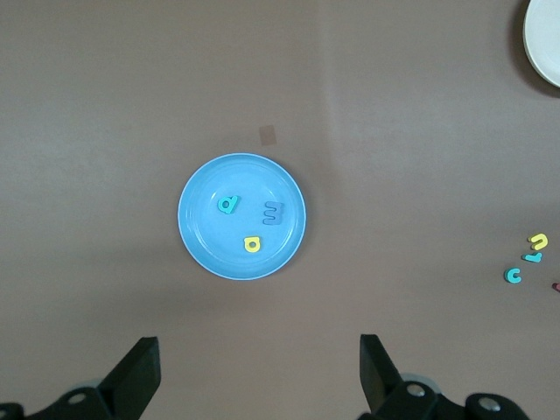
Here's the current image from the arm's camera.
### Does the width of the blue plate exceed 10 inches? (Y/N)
N

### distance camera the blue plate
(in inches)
21.5 inches

